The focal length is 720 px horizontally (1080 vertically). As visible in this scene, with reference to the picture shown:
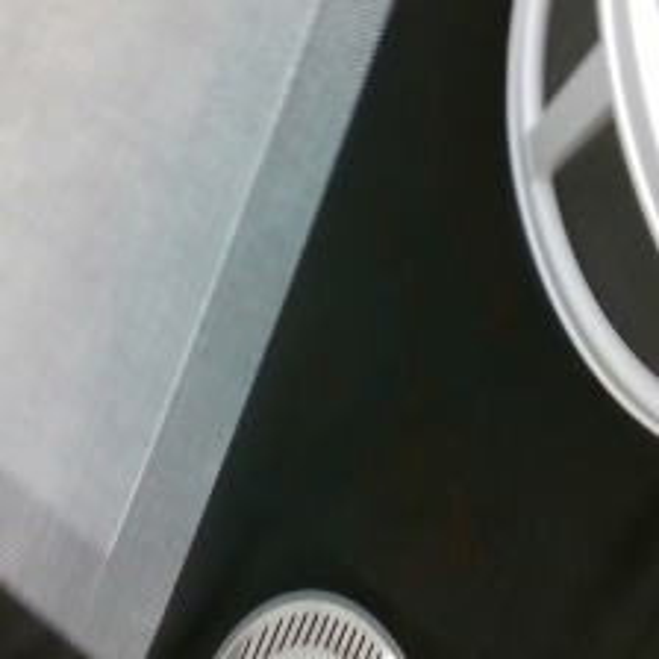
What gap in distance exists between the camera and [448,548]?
46.1 cm

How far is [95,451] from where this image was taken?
45.7 centimetres

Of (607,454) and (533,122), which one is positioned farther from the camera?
(607,454)

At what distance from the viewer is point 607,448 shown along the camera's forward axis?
46.5cm

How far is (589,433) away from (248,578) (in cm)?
22.6

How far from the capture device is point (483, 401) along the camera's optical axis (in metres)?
0.464

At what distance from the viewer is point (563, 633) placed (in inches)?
18.14

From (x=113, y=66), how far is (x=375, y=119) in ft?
0.555

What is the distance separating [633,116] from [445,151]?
17.8 cm

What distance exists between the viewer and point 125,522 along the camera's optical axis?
45.6 cm

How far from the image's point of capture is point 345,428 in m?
0.462

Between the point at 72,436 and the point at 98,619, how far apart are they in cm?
7.7

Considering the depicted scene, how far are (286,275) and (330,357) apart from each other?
0.045m

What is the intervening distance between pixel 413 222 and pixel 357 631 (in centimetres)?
17.4

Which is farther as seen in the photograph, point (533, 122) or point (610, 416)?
point (610, 416)

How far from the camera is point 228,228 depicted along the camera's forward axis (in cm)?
46.4

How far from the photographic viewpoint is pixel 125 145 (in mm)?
464

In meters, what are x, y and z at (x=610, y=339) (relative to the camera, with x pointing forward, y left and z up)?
(0.445, -0.165, -0.004)

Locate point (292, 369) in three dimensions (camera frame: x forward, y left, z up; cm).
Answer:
(46.2, 3.0, -1.7)

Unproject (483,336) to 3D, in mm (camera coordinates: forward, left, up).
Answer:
(466, -93, -3)
